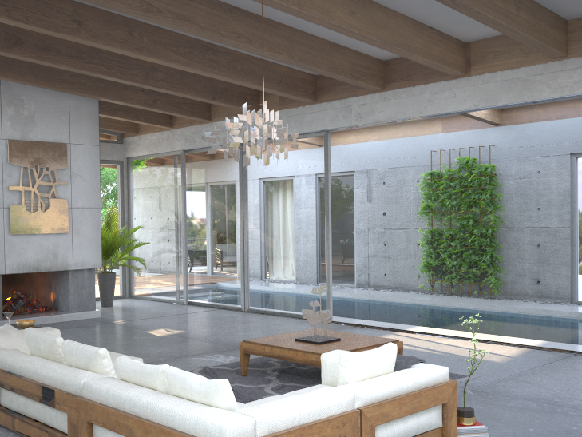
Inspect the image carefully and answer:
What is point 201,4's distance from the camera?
715 cm

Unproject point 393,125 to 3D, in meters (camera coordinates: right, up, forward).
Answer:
(2.08, 1.87, 14.58)

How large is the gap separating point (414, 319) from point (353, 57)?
4.15m

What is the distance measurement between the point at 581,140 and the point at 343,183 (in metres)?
5.10

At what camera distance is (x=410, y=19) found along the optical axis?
7.69 m

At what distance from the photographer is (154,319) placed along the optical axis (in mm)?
10536

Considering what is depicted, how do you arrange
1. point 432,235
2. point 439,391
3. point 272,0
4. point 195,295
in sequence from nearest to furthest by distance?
point 439,391
point 272,0
point 195,295
point 432,235

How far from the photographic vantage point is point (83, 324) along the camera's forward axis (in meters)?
10.1

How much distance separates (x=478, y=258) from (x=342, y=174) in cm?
377

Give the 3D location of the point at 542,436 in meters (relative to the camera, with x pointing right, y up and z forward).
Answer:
(1.68, -1.46, 4.80)

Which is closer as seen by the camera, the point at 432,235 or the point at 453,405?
the point at 453,405

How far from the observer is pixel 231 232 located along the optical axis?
11.7 m

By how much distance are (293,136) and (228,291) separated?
6070 mm

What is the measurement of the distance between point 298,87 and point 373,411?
6549 millimetres

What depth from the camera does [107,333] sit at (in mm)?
9264

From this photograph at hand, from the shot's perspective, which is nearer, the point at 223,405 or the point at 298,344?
the point at 223,405

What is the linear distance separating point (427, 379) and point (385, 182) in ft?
34.1

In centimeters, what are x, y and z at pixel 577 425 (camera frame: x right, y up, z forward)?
(201, -145, 506)

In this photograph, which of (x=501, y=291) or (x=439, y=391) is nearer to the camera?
(x=439, y=391)

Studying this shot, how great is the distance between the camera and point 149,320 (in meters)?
10.5

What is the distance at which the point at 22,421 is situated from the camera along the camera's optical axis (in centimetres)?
471

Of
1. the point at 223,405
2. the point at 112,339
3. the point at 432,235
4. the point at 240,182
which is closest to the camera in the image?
the point at 223,405

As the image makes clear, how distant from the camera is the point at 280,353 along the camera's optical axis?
20.4ft
